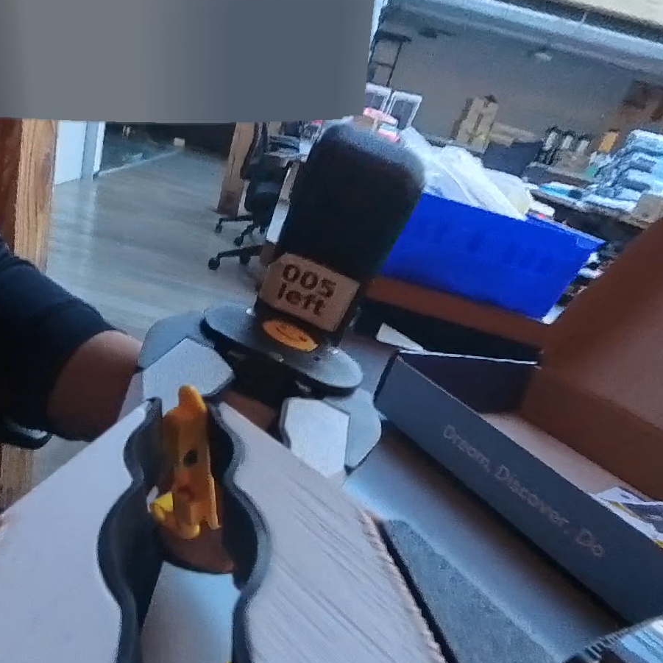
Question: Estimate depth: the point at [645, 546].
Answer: Somewhere near 41 centimetres.

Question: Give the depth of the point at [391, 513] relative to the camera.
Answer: Roughly 44 centimetres from the viewpoint.

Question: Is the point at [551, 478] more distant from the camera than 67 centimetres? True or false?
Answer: false

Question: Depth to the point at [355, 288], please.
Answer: The point at [355, 288] sits about 27 centimetres away.

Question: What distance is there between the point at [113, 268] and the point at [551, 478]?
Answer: Around 286 centimetres.

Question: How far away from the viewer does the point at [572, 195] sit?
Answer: Somewhere near 480 centimetres.

